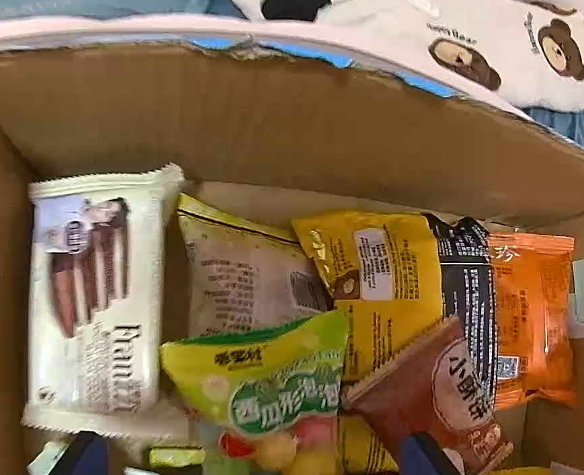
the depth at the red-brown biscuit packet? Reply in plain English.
I'd say 0.186 meters.

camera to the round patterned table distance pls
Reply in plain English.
No round patterned table in view, so I can't say.

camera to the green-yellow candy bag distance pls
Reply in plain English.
The camera is 0.153 meters from the green-yellow candy bag.

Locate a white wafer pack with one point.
(95,294)

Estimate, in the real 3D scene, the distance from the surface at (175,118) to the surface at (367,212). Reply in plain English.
Close to 0.109 meters.

